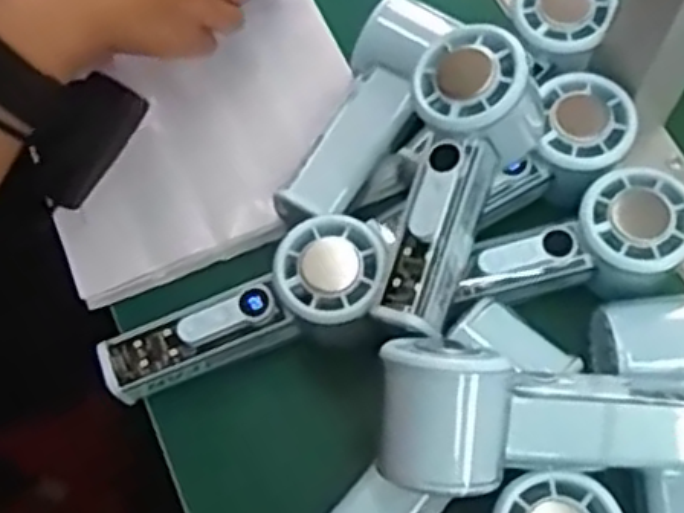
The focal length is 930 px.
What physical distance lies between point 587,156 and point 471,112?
0.083 metres

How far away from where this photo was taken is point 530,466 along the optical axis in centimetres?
41.1

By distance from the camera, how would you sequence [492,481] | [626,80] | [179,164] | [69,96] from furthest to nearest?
[179,164] > [626,80] > [69,96] > [492,481]

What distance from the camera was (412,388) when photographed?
39.5 cm

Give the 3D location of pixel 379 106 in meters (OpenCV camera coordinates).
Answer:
(0.021, -0.086, 0.529)

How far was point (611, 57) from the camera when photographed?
1.675ft

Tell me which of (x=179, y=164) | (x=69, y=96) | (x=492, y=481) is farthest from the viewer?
(x=179, y=164)

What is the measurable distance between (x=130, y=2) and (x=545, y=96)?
22.4cm

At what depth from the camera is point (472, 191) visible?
0.454 meters

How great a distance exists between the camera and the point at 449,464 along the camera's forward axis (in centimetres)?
38.9

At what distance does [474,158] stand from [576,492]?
161 millimetres

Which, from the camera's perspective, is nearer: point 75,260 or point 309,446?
point 75,260

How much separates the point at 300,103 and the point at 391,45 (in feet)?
0.267

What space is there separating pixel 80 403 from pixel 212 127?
34.3 centimetres

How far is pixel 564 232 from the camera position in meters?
0.484

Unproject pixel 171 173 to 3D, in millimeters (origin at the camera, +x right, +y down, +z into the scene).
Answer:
(-104, -51, 563)

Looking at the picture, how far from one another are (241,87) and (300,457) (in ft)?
0.759

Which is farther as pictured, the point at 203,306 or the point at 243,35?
the point at 243,35

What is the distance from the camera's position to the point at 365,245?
468mm

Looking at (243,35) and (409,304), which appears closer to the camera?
(409,304)

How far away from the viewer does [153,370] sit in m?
0.467

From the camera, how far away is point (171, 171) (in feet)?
1.848

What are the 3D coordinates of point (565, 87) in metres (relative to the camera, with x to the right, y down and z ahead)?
(0.120, -0.091, 0.504)
